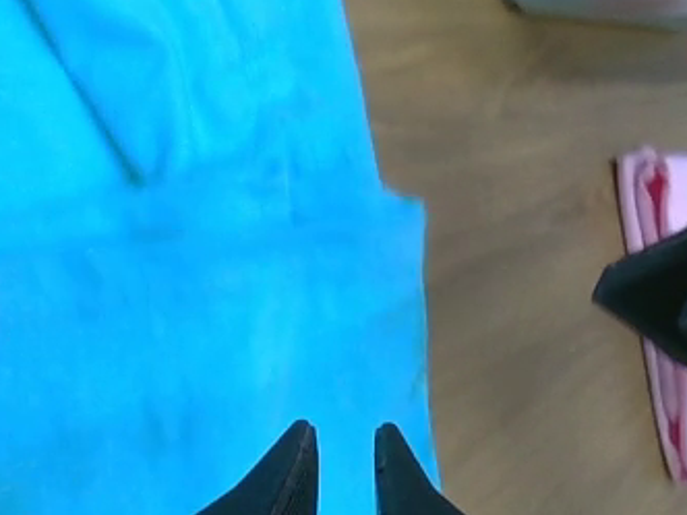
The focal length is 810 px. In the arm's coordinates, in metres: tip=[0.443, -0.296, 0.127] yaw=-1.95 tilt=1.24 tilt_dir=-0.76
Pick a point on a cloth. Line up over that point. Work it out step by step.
Cloth: at (114, 251)
Going straight down, the gripper lands at: (91, 457)
Gap right in the picture ≈ 0.002 m
Gap up in the picture ≈ 0.056 m
Picture right, in the arm's axes = (cos(yaw), sin(yaw)) = (cos(-1.95), sin(-1.95)) = (-0.370, -0.929)
Picture up, in the arm's axes = (-sin(yaw), cos(yaw)) = (0.929, -0.370)
Move = gap right × picture right + gap up × picture up = 0.002 × (-0.370, -0.929) + 0.056 × (0.929, -0.370) = (0.051, -0.023) m
Goal = tip + move = (0.443, -0.296) + (0.051, -0.023) = (0.494, -0.319) m
Length of the move = √(0.051² + (-0.023)²) = 0.056 m
Lined up before the move (within 0.02 m)? 0.056 ≥ 0.02, so no
